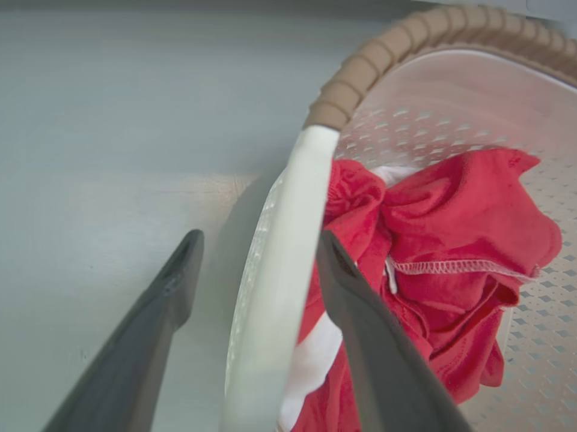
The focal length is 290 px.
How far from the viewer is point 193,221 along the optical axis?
202 mm

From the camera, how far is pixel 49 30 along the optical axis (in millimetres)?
179

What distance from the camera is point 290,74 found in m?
0.23

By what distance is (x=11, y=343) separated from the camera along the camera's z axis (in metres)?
0.16

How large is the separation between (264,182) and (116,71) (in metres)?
0.13

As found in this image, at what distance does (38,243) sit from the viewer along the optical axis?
6.78 inches

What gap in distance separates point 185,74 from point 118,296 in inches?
6.47

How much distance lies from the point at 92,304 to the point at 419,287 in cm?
21.3

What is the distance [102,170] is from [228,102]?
0.332ft

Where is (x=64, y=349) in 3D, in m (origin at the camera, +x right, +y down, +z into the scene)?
(-0.148, 0.089, 0.173)

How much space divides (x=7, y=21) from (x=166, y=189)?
0.15 metres

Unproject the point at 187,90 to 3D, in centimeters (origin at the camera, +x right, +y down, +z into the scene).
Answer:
(-7.2, -9.1, 20.9)

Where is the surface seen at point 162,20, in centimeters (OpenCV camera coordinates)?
(-9.0, -14.1, 20.4)

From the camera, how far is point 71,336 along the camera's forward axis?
0.574 feet

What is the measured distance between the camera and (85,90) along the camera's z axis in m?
0.19

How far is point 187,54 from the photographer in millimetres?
210

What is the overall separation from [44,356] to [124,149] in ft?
0.49

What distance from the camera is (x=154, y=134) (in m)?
0.20
